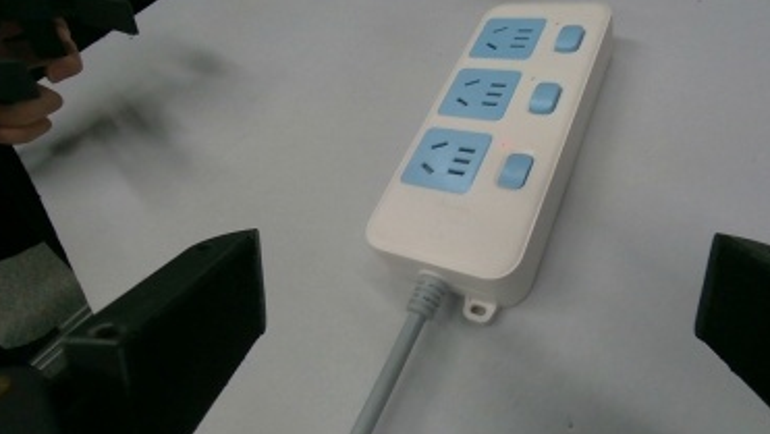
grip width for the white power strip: 0.074 m.
